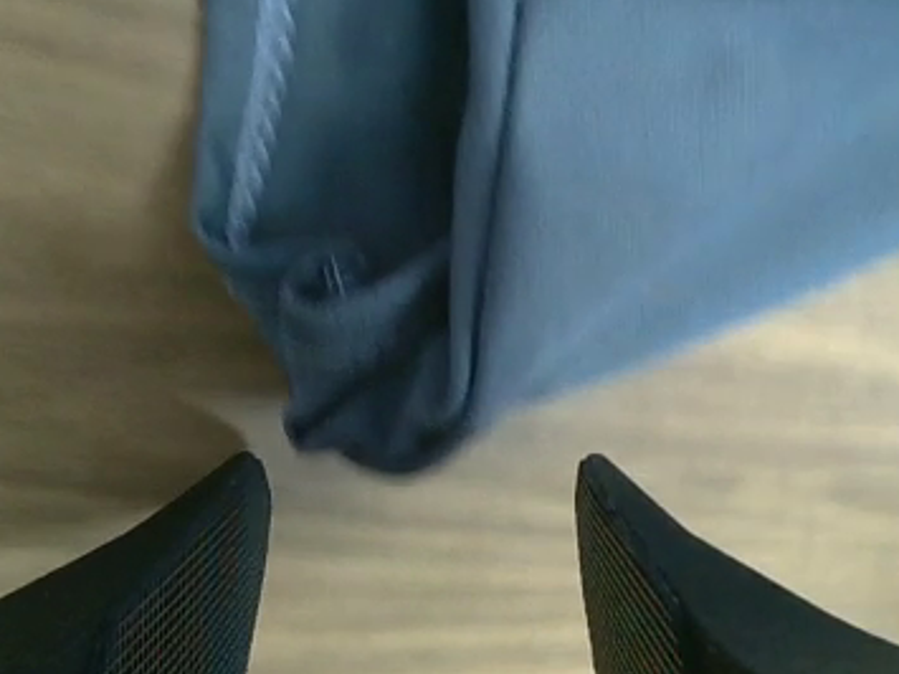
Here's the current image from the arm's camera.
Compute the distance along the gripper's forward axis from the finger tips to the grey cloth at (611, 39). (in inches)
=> It's 0.7 inches.
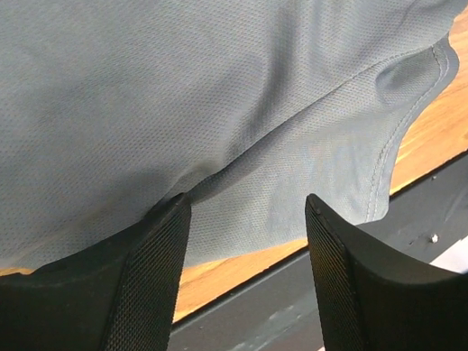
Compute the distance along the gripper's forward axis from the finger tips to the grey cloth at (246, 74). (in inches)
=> It's 1.4 inches.
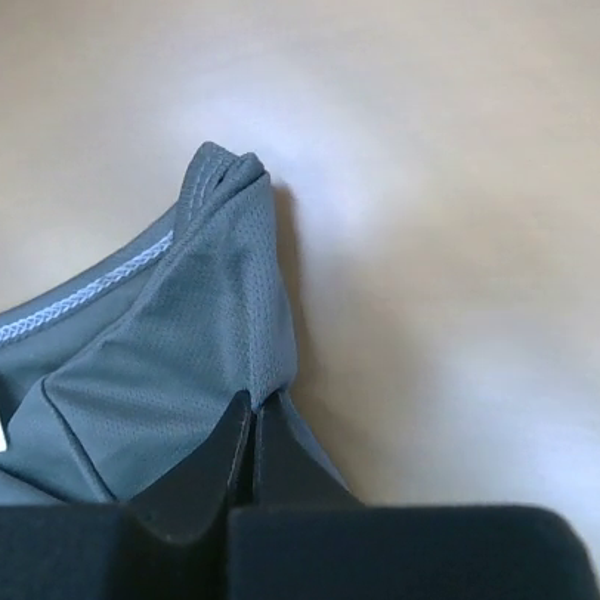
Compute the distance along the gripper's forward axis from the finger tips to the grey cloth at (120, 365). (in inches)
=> It's 0.5 inches.
